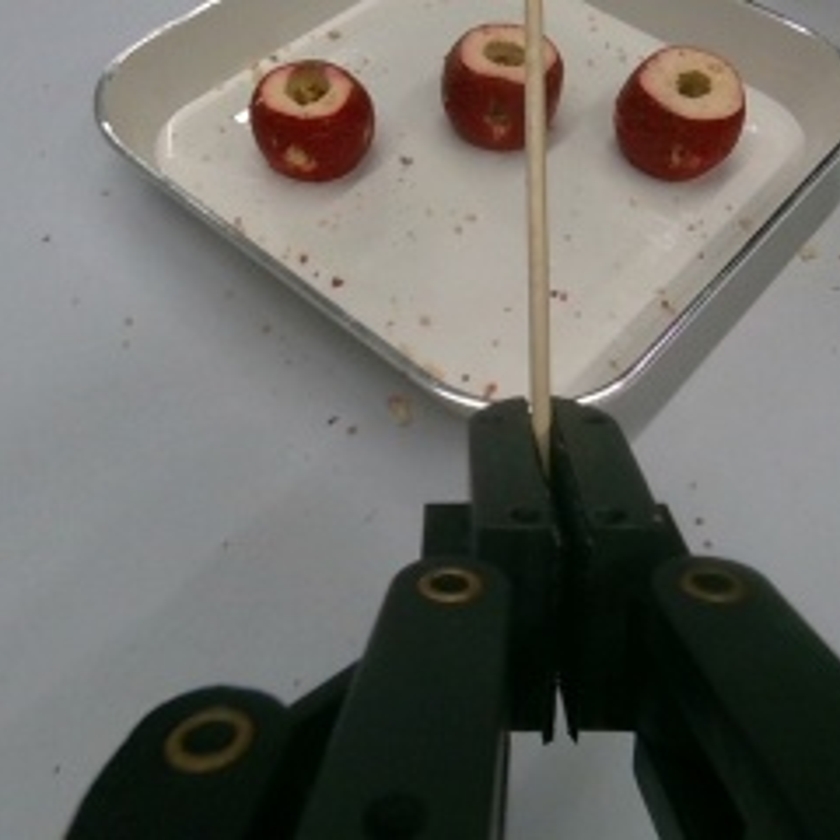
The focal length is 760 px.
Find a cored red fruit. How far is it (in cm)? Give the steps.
Pixel: (313, 113)
Endpoints: (250, 120), (372, 120)
Size in pixels = 372 - 250 = 122 px
True size ≈ 2.8 cm
Depth = focal length × true size / size in pixels = 760 × 2.8 / 122 = 17.4 cm
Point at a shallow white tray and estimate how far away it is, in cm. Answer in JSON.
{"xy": [393, 243], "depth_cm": 17.7}
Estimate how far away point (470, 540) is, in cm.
7.8
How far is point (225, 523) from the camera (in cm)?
14.4
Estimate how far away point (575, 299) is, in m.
0.171
